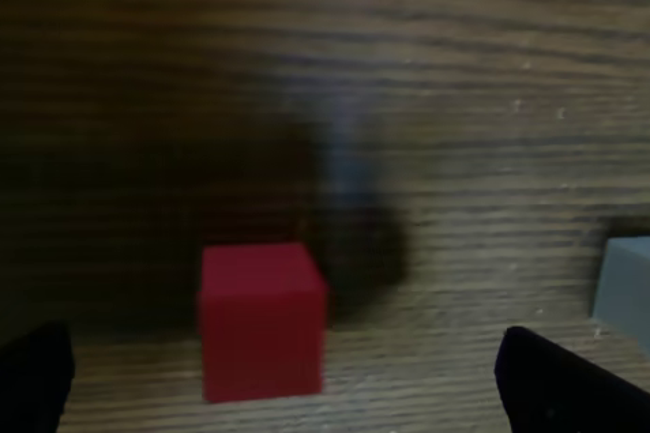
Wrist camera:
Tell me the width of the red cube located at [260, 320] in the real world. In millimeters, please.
My estimate is 25 mm.

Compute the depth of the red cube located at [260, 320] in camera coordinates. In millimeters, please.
88 mm, roughly.

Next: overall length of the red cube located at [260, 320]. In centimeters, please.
3.7 cm, roughly.

